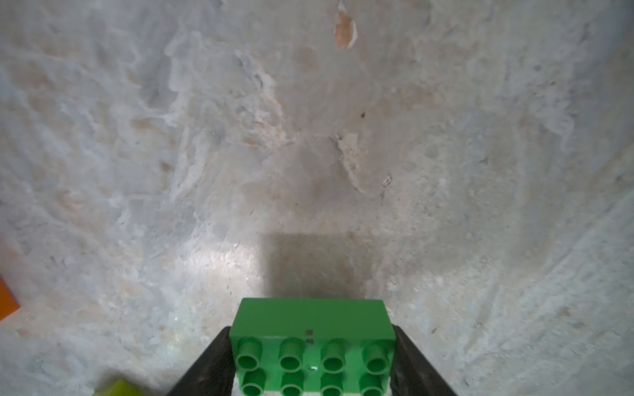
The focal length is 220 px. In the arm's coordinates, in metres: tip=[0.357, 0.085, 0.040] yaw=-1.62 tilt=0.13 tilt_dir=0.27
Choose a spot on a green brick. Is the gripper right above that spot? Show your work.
Green brick: pixel (310, 319)
Where the gripper would land: (308, 336)
Offset right in the image: about 0.000 m
Offset up in the image: about 0.014 m
Image right, in the arm's axes = (cos(yaw), sin(yaw)) = (cos(-1.62), sin(-1.62)) = (-0.049, -0.999)
Image up, in the arm's axes = (-sin(yaw), cos(yaw)) = (0.999, -0.049)
Move = offset right * image right + offset up * image up = 0.000 * (-0.049, -0.999) + 0.014 * (0.999, -0.049) = (0.014, -0.001) m
New position = tip + move = (0.357, 0.085) + (0.014, -0.001) = (0.371, 0.084) m
Length of the move = sqrt(0.014^2 + (-0.001)^2) = 0.014 m
Lined up (within 0.02 m)? 0.014 < 0.02, so yes
